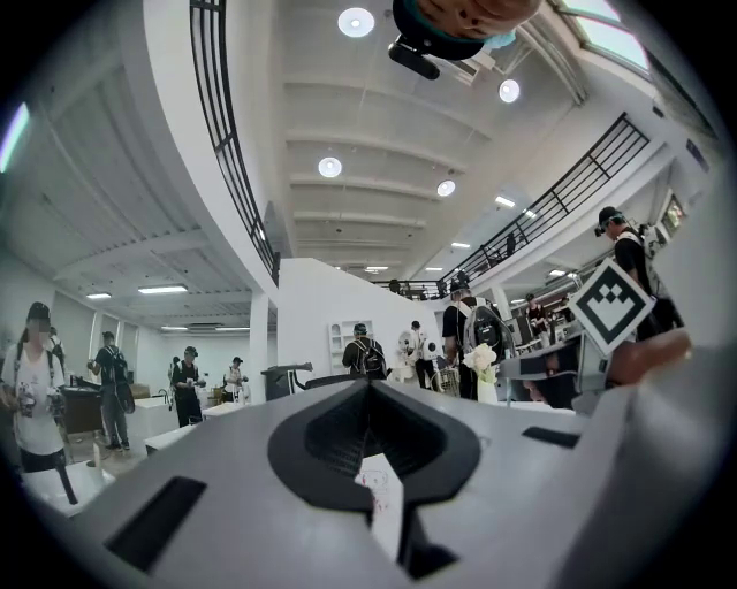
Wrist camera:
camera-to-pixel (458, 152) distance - 4.36 m
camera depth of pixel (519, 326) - 2.35 m
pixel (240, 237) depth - 1.93 m
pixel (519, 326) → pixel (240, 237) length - 4.45 m
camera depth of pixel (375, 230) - 7.64 m
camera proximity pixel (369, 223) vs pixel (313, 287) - pixel (313, 287)
